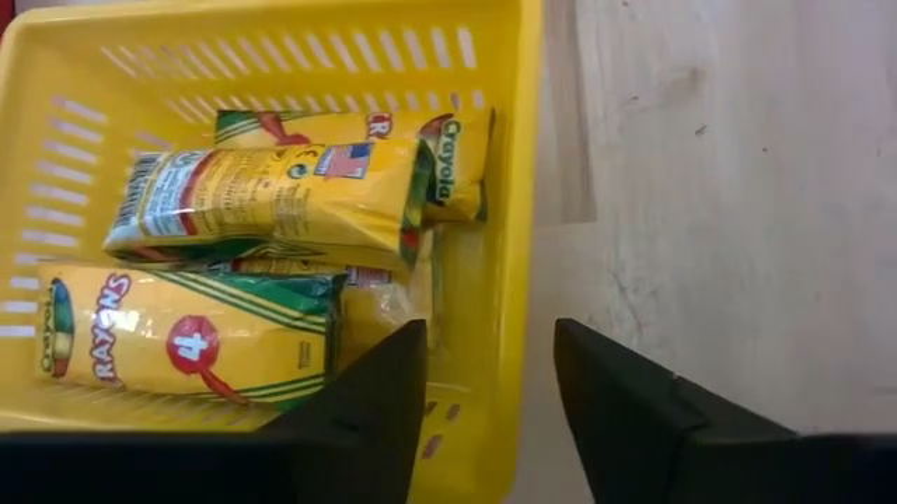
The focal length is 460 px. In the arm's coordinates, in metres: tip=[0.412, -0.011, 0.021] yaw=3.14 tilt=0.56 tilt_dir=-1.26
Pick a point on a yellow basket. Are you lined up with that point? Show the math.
Yellow basket: at (122, 72)
Spot straight below the gripper: (494, 335)
Error right in the picture ~ -0.118 m
Error up in the picture ~ 0.085 m
Picture right, in the arm's axes = (cos(yaw), sin(yaw)) = (cos(3.14), sin(3.14)) = (-1.000, 0.002)
Picture up, in the arm's axes = (-sin(yaw), cos(yaw)) = (-0.002, -1.000)
Move = error right * picture right + error up * picture up = -0.118 * (-1.000, 0.002) + 0.085 * (-0.002, -1.000) = (0.118, -0.085) m
Goal = tip + move = (0.412, -0.011) + (0.118, -0.085) = (0.530, -0.096) m
Distance to move = sqrt(0.118**2 + (-0.085)**2) = 0.145 m
Lined up (within 0.02 m)? 0.145 >= 0.02, so no
